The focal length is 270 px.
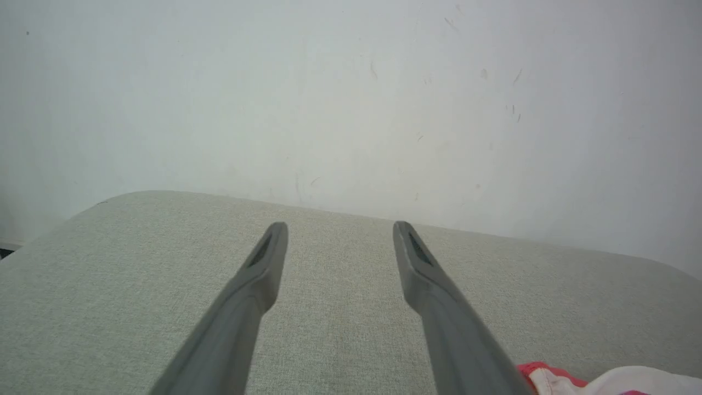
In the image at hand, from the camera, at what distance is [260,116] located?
1.721ft

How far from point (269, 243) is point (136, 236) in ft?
1.064

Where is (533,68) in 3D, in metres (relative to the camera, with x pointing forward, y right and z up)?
(0.475, 0.334, 0.256)

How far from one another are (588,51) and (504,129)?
0.624 ft

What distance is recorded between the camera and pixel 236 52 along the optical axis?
1.552ft

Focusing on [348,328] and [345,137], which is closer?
[348,328]

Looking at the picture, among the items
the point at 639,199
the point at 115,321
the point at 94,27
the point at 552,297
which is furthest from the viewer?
the point at 639,199

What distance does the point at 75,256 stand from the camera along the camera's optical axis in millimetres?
278

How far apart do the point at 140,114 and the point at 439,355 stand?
677 millimetres

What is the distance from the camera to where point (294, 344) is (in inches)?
8.50

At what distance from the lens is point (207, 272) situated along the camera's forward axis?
0.274 meters

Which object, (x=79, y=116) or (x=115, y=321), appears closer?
(x=115, y=321)

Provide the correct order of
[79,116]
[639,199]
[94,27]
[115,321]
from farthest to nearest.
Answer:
[639,199] → [79,116] → [94,27] → [115,321]

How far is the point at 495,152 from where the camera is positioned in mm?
550

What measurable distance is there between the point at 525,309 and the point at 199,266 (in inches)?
13.88

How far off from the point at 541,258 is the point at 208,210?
1.651 ft

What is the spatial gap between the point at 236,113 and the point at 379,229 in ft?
1.189

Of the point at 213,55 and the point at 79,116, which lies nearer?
the point at 213,55

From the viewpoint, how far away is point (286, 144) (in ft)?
1.800

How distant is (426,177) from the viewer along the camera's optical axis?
0.577 metres

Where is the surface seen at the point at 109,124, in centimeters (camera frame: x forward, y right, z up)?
(53.6, -49.7, 17.5)

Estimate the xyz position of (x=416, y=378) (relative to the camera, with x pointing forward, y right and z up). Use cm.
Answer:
(20.4, 5.1, -13.0)

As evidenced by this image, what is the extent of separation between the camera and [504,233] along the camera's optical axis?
0.638 metres
